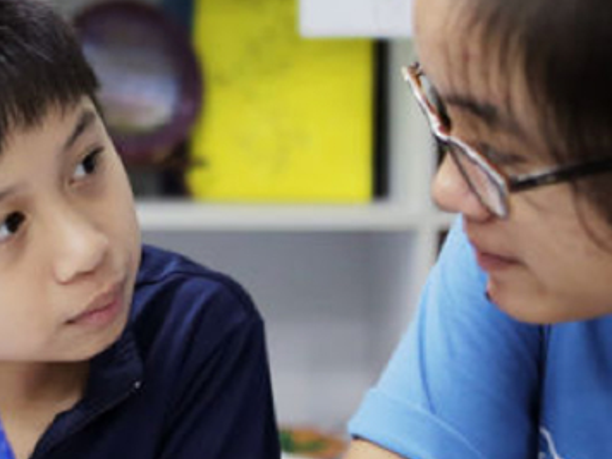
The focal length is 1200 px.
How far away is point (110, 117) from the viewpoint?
1808 mm

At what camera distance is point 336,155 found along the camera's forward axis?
1.74 m

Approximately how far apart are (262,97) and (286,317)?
1.36 feet

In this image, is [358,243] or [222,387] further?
[358,243]

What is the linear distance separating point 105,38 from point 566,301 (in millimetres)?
1281

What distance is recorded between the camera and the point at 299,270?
2.00m

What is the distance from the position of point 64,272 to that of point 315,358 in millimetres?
1183

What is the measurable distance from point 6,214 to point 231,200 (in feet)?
2.96

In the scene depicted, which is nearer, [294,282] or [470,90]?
[470,90]

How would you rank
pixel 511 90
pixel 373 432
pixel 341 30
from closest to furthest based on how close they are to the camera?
pixel 511 90 → pixel 373 432 → pixel 341 30

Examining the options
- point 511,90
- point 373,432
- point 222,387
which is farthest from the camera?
point 222,387

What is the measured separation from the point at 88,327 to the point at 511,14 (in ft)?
1.35

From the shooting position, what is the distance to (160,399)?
987mm

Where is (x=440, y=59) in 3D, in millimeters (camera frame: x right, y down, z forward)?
(76, -95, 682)

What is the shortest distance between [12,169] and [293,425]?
1181 millimetres

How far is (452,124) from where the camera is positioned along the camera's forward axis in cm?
70

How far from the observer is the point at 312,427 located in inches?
76.3

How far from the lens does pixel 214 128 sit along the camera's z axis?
5.82 feet

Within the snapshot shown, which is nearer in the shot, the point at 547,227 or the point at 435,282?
the point at 547,227

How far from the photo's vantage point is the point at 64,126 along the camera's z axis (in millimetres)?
901

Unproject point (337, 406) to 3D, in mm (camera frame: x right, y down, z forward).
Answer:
(54, 300, 2014)

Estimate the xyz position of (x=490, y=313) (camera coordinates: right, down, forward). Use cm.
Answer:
(13, 6, 83)

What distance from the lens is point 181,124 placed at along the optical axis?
1779mm
